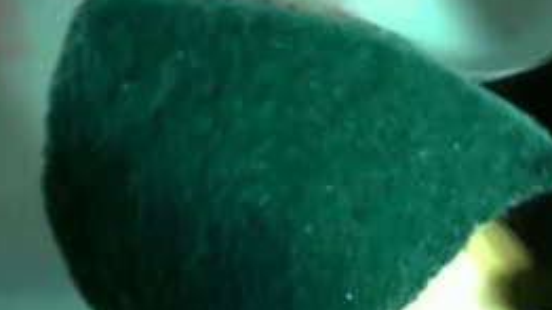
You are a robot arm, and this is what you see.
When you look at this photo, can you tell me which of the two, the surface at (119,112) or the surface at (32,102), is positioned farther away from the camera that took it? the surface at (32,102)
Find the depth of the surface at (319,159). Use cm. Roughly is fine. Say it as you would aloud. eight centimetres
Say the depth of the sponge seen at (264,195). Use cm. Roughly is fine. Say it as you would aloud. eight centimetres
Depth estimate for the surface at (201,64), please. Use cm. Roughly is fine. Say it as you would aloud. eight centimetres
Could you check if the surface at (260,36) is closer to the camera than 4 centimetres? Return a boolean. false
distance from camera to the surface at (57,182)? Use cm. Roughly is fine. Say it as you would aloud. eight centimetres
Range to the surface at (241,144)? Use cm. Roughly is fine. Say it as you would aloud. eight centimetres
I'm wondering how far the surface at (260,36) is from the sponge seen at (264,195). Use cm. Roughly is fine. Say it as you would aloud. two centimetres
